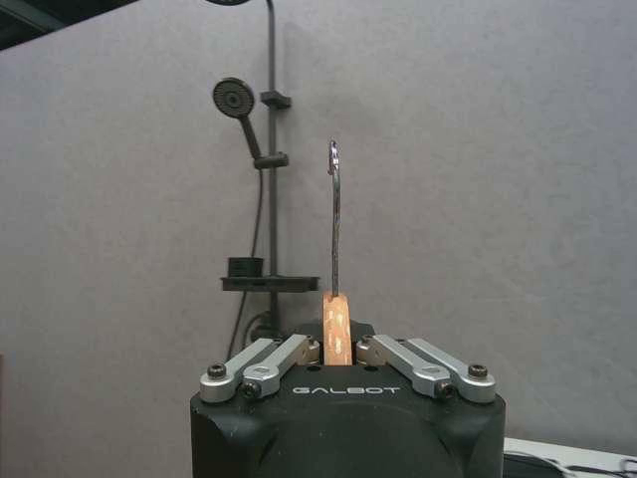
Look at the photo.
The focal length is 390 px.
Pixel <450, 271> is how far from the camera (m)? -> The camera is 1.01 m from pixel <450, 271>.
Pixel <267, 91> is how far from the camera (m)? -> Around 1.25 m.
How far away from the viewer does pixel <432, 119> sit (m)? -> That's 1.04 m.
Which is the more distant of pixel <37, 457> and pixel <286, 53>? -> I'd go with pixel <37, 457>.
